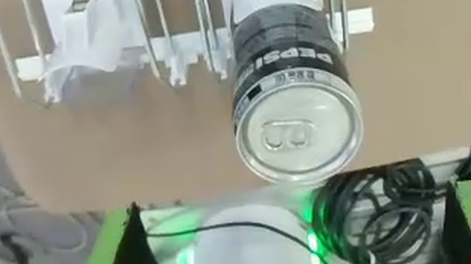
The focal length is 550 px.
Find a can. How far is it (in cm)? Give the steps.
Pixel: (294, 99)
Edges: (233, 94), (353, 92)
Size in pixels = √((353 − 233)² + (94 − 92)²) = 120 px
True size ≈ 5.2 cm
Distance from the camera = focal length × true size / size in pixels = 550 × 5.2 / 120 = 23.8 cm
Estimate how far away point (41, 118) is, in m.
0.385
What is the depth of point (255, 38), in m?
0.256
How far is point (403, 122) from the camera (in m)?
0.417
